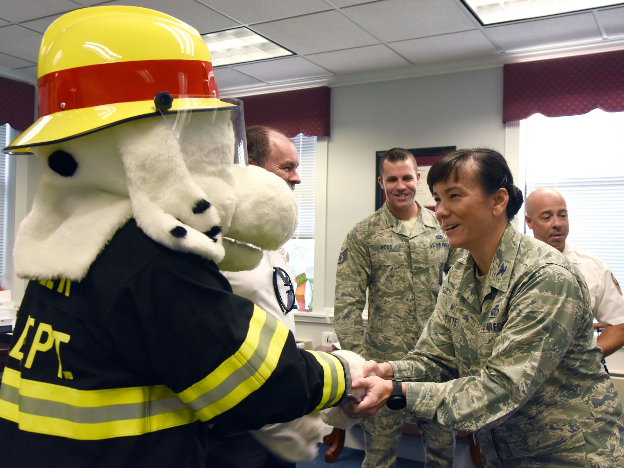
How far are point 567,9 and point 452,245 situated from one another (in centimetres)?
258

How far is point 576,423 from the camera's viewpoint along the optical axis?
1.44 metres

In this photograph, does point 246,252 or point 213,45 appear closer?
point 246,252

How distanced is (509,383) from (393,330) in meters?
1.43

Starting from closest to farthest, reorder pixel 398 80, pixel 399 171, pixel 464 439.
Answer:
pixel 399 171 < pixel 464 439 < pixel 398 80

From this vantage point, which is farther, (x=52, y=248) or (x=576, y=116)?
(x=576, y=116)

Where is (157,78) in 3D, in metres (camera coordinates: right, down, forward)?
(-0.27, -0.27, 0.93)

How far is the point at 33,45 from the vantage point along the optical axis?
4269 mm

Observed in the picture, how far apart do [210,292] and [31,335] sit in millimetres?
338

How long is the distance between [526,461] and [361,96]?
3.99m

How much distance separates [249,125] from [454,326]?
4.16 m

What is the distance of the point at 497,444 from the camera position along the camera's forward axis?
1.58m

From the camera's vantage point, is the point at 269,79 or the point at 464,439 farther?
the point at 269,79

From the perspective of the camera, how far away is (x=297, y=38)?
4042 mm

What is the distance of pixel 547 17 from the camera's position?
11.8ft

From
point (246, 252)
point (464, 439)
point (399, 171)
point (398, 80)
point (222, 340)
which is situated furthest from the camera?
point (398, 80)

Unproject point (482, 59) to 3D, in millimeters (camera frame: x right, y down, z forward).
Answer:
(1413, -1445, 4423)

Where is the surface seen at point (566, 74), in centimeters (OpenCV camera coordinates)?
(196, -123, 413)

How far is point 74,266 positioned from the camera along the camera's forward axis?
2.80 feet

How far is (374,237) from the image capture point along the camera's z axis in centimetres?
290

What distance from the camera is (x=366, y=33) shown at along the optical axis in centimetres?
392

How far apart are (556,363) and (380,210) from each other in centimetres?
171

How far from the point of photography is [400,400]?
1.56m
